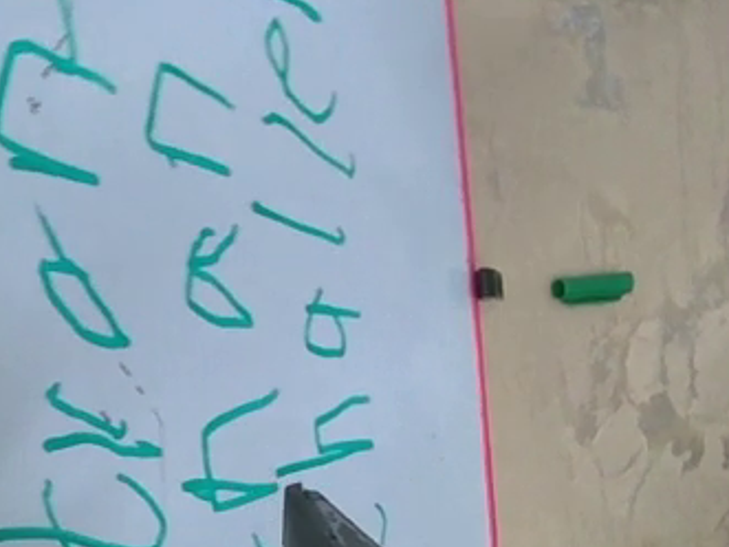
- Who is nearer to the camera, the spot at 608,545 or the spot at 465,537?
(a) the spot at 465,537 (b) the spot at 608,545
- (a)
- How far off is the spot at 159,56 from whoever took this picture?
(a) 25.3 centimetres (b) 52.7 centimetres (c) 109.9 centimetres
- (a)
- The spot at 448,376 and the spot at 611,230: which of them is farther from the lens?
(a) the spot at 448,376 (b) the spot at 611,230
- (b)
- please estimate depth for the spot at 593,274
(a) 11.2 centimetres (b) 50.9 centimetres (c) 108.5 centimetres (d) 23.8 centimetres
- (b)
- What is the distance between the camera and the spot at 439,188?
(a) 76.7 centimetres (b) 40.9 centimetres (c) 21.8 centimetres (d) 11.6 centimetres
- (b)
